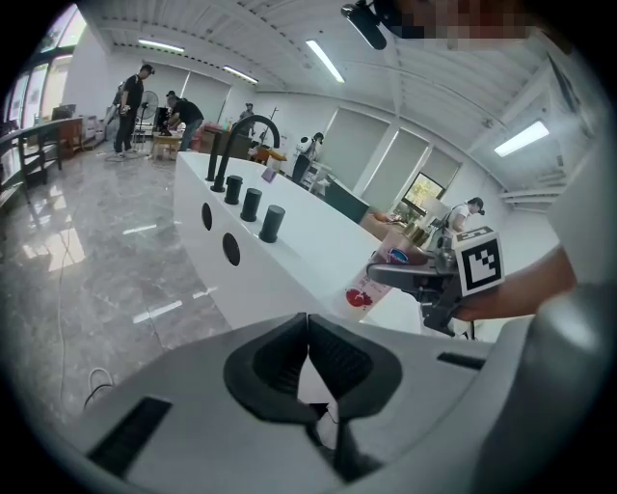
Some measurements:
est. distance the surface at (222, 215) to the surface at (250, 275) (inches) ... 8.1
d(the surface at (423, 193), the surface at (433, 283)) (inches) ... 158.2
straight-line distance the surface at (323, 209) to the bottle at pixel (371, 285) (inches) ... 33.2
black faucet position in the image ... (225, 156)
